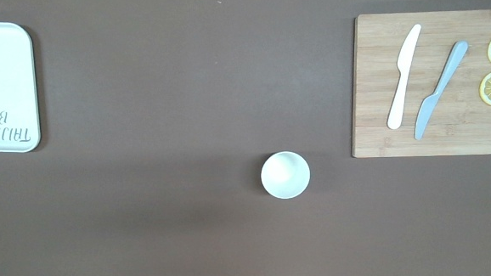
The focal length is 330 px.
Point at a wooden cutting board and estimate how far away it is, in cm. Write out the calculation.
Position in the image: (460, 119)
Edges: (436, 12), (436, 154)
Span in pixels = 154 − 12 = 142 px
True span ≈ 23.9 cm
Depth = focal length × true span / span in pixels = 330 × 23.9 / 142 = 55.5 cm
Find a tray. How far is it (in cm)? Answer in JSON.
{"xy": [7, 88], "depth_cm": 57.7}
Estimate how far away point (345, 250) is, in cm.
62.4
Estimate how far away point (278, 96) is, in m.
0.578
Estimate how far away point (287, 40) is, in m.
0.562
